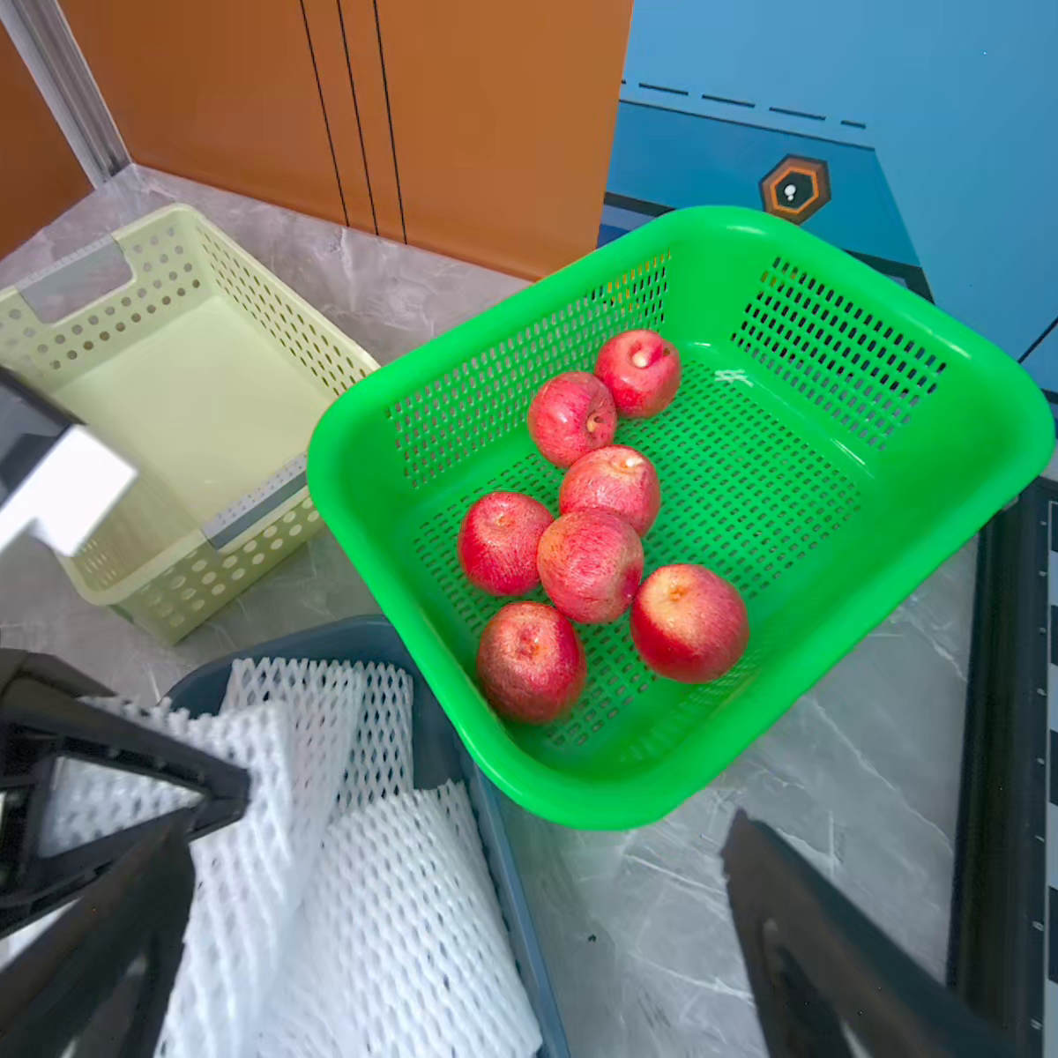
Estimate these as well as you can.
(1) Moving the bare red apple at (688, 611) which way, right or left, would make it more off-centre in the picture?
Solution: right
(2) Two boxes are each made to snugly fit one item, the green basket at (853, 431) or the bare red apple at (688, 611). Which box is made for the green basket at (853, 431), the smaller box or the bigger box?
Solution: the bigger box
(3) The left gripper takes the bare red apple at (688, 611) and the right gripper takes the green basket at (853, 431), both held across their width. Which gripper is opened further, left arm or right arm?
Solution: right arm
